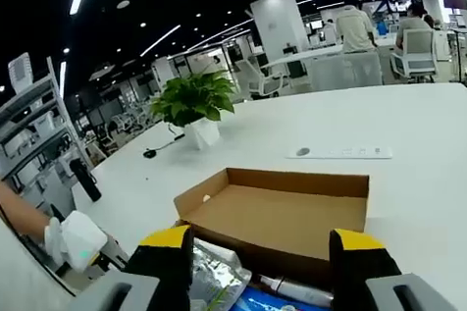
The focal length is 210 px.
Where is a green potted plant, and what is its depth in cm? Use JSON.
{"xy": [191, 102], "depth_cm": 75.8}
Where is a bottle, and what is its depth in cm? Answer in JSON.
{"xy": [283, 286], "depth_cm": 22.7}
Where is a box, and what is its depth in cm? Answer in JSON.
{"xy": [276, 218], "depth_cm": 30.1}
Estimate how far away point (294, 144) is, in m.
0.64
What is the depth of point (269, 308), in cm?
17.9
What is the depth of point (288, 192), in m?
0.37
